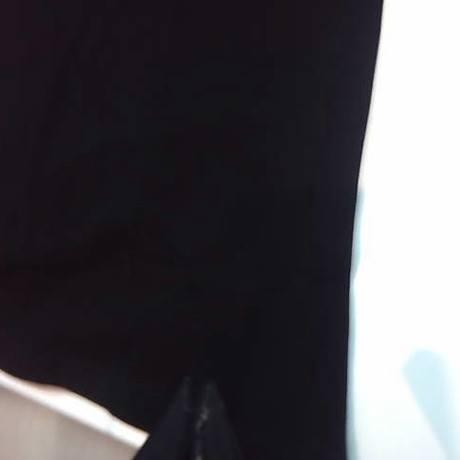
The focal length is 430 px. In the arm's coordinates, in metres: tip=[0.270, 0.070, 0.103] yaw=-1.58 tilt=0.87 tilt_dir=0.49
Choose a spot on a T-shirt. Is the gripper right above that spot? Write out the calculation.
T-shirt: at (149, 192)
Going straight down, the gripper lands at: (329, 363)
Offset right in the image ≈ -0.092 m
Offset up in the image ≈ 0.077 m
Image right, in the arm's axes = (cos(yaw), sin(yaw)) = (cos(-1.58), sin(-1.58)) = (-0.009, -1.000)
Image up, in the arm's axes = (-sin(yaw), cos(yaw)) = (1.000, -0.009)
Move = offset right × image right + offset up × image up = -0.092 × (-0.009, -1.000) + 0.077 × (1.000, -0.009) = (0.078, 0.091) m
Goal = tip + move = (0.270, 0.070) + (0.078, 0.091) = (0.348, 0.161) m
Length of the move = √(0.078² + 0.091²) = 0.120 m
Lined up (within 0.02 m)? 0.120 ≥ 0.02, so no
